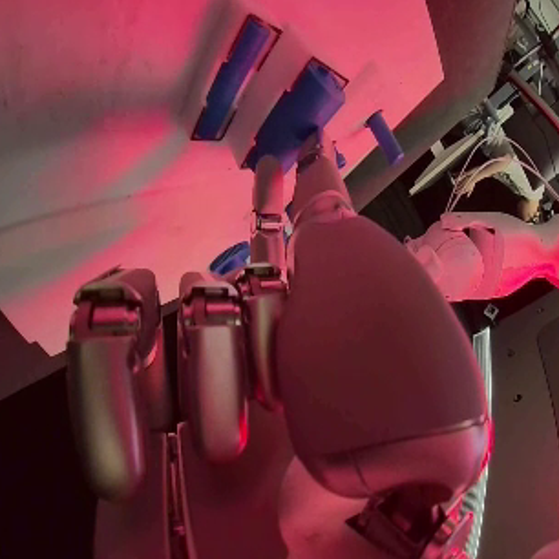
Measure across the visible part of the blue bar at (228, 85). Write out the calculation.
Actual size ≈ 5.5 cm
Endpoints: (203, 140), (259, 20)
Size in pixels = √((259 − 203)² + (140 − 20)²) = 132 px
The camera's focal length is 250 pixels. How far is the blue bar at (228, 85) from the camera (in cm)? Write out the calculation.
Distance = focal length × actual size ÷ size in pixels = 250 × 5.5 ÷ 132 = 10.4 cm
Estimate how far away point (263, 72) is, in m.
0.102
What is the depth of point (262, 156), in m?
0.128
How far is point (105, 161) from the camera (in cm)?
9.4
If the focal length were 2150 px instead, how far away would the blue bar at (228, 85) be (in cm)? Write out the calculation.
Distance = focal length × actual size ÷ size in pixels = 2150 × 5.5 ÷ 132 = 89.6 cm
